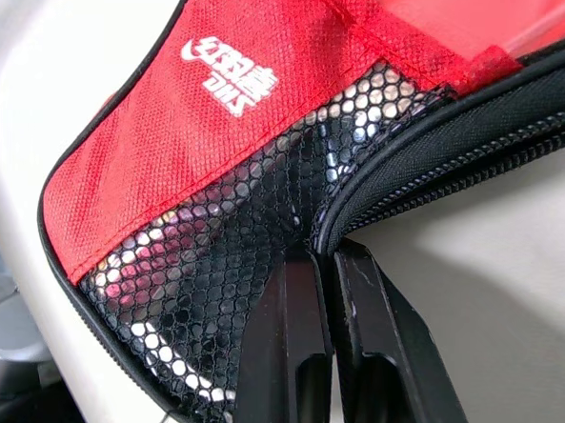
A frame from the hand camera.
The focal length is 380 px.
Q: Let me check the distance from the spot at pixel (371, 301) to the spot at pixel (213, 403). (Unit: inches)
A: 2.0
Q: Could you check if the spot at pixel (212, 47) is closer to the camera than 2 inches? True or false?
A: False.
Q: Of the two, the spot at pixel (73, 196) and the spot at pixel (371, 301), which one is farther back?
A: spot at pixel (73, 196)
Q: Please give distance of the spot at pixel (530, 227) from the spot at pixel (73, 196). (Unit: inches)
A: 5.2
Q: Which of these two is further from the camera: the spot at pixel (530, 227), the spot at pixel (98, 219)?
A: spot at pixel (98, 219)
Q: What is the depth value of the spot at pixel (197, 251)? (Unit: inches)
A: 4.0
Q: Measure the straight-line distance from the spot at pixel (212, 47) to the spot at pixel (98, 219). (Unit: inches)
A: 2.5
